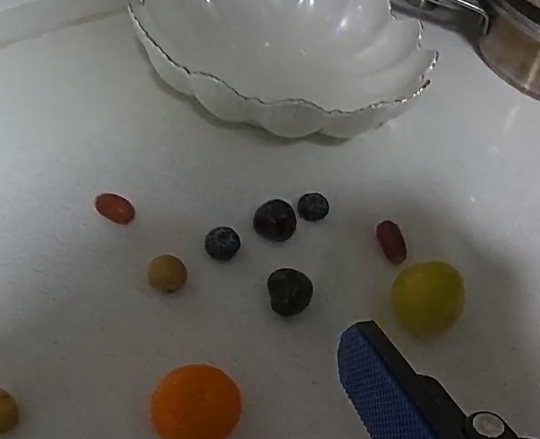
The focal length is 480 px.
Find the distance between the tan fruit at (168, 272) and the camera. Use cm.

27.2 centimeters.

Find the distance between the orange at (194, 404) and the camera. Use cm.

21.3 centimeters.

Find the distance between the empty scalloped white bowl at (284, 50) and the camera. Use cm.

47.0 centimeters.

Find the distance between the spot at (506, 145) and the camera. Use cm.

45.8 centimeters.

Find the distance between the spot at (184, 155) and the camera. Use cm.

35.9 centimeters.

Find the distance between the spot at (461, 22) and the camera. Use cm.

64.4 centimeters.

